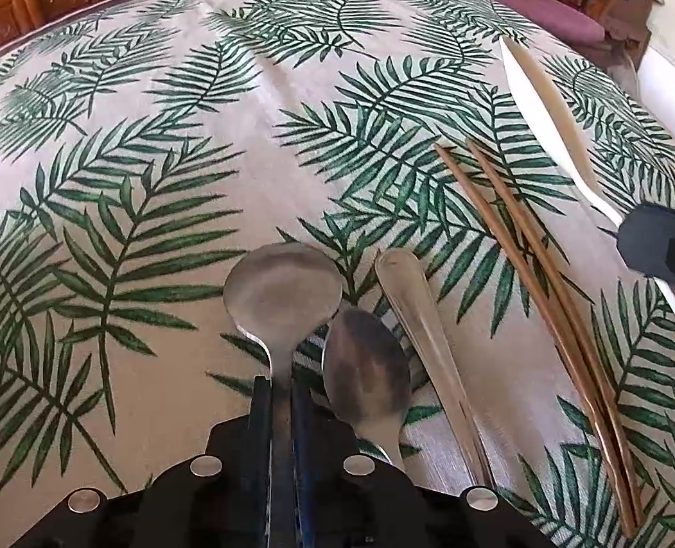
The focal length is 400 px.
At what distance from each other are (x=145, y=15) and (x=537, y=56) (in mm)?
399

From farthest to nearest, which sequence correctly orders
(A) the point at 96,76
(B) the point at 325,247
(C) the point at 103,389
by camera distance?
1. (A) the point at 96,76
2. (B) the point at 325,247
3. (C) the point at 103,389

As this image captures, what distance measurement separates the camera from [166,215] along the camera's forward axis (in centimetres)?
16.6

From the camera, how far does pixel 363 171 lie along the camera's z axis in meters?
0.187

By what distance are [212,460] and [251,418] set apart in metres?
0.020

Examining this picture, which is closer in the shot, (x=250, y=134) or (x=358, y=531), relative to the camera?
(x=358, y=531)

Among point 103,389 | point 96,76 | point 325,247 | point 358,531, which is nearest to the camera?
point 358,531

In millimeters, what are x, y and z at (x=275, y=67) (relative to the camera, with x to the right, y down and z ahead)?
(-38, -143, 243)

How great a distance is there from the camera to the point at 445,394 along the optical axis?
0.130 metres

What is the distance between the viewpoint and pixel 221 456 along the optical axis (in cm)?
8.0

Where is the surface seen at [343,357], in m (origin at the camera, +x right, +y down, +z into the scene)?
(0.002, 0.028, 0.132)

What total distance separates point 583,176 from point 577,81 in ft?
0.885

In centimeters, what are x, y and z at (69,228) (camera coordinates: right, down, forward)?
(-12.9, -2.4, 15.9)

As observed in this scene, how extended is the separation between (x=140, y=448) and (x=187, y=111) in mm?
188

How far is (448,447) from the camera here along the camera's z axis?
0.120 metres

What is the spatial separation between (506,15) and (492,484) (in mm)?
472

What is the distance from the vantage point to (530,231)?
0.168 m

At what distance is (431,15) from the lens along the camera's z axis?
326 millimetres

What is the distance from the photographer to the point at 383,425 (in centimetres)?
12.2

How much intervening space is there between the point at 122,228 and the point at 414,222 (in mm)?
132

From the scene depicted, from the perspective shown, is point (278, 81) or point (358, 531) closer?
point (358, 531)

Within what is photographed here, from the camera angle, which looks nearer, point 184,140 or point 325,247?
point 325,247

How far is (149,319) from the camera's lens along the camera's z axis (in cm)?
13.8
